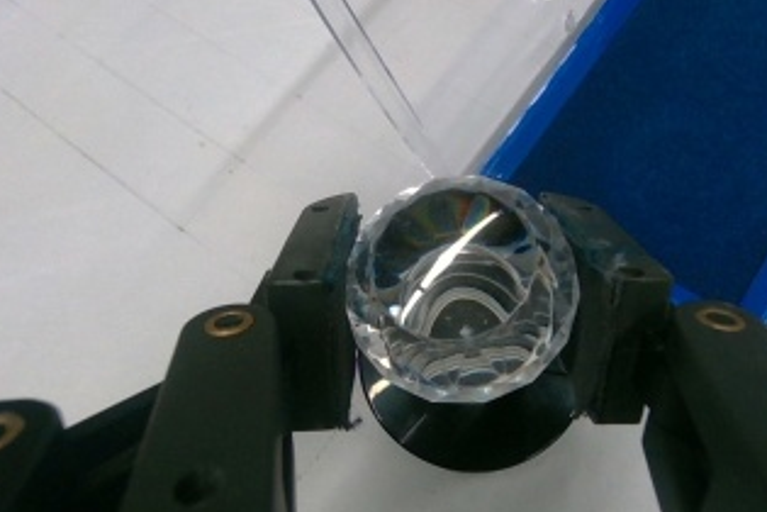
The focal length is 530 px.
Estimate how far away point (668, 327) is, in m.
0.080
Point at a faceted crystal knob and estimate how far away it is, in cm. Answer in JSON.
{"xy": [437, 232], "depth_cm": 10.0}
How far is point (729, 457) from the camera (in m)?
0.059
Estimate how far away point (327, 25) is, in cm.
19.0
